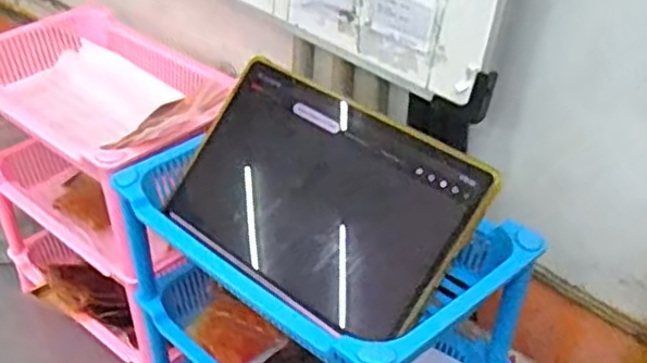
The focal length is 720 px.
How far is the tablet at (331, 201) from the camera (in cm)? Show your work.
Endpoints: (207, 132), (446, 273)
Real span ≈ 21.5 cm
Span in pixels = √((446 - 207)² + (273 - 132)²) = 277 px
Distance from the camera = focal length · real span / span in pixels = 720 · 21.5 / 277 = 55.9 cm
